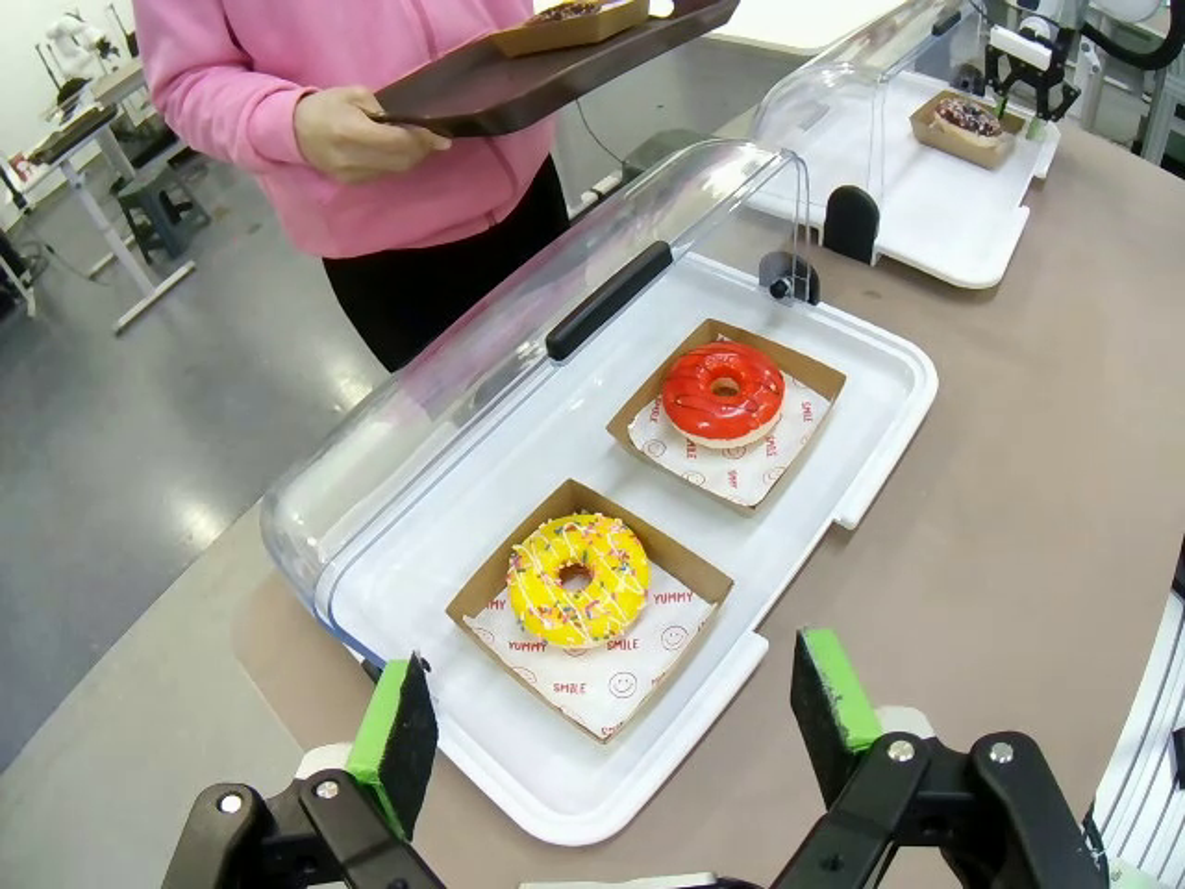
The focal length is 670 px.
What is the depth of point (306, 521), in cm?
31.4
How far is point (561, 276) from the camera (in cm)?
36.1
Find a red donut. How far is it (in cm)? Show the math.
Position in the image: (723, 389)
Endpoints: (661, 394), (784, 394)
Span in the image = 784 - 661 = 123 px
Physical span: about 9.2 cm
Depth = focal length * physical span / span in the image = 670 * 9.2 / 123 = 50.1 cm
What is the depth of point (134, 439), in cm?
203.1
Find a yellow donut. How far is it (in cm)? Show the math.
Position in the image: (574, 619)
Endpoints: (508, 580), (647, 580)
Span in the image = 647 - 508 = 139 px
Physical span: about 9.1 cm
Depth = focal length * physical span / span in the image = 670 * 9.1 / 139 = 43.9 cm
